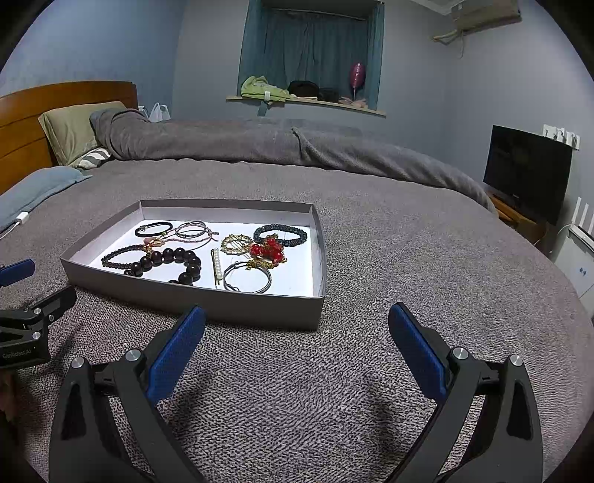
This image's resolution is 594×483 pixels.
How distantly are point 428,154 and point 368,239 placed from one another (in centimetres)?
241.7

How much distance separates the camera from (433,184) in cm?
68.0

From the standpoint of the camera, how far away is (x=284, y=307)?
0.156 metres

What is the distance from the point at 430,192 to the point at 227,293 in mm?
674

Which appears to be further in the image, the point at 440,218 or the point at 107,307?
the point at 440,218

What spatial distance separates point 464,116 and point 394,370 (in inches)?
90.54

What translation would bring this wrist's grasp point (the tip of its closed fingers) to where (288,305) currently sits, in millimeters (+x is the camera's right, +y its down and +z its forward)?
(-5, 6, 26)

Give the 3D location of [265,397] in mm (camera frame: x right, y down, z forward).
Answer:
(-17, 92, 114)

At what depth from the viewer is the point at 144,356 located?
0.200ft

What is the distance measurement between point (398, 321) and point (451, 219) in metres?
0.454

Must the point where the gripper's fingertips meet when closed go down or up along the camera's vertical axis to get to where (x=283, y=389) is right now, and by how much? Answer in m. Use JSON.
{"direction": "down", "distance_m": 0.053}

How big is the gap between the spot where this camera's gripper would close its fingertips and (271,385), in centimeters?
5.4

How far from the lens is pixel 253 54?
5.940 ft

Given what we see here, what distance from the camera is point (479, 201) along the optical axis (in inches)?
25.65

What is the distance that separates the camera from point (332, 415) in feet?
0.339

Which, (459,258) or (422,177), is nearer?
(459,258)

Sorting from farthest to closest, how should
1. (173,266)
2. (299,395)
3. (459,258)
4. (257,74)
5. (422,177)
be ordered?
(257,74) → (422,177) → (459,258) → (173,266) → (299,395)

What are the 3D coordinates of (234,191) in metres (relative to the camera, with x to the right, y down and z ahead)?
(-0.125, -0.109, 0.461)

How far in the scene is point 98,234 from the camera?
22.8 cm

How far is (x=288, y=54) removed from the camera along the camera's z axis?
209.1 centimetres

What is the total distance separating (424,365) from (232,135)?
87.2 cm

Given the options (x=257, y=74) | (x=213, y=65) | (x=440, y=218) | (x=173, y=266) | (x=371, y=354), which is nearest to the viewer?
(x=371, y=354)

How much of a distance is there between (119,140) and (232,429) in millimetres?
1207

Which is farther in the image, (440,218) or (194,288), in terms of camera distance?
(440,218)

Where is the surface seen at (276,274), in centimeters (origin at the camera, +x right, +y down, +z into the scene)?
(-1.8, 3.1, 23.0)

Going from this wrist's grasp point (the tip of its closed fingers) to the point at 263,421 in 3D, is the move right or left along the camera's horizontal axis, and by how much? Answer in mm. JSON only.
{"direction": "left", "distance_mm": 19}

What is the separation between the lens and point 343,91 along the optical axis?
7.603 ft
